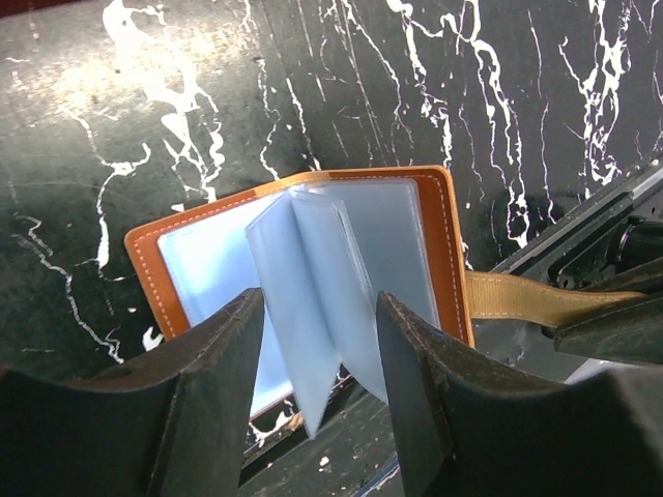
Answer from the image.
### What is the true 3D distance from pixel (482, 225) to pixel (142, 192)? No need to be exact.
approx. 204 millimeters

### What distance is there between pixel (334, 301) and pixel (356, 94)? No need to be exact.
approx. 103 millimeters

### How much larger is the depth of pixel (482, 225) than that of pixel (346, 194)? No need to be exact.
approx. 99 millimeters

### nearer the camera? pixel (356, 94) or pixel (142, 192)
pixel (142, 192)

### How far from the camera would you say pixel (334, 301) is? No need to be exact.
approx. 179 millimeters

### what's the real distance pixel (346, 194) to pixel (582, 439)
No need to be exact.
approx. 135 millimeters

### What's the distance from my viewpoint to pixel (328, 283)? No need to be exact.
approx. 176 millimeters

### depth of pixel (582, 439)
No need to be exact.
approx. 38 millimeters

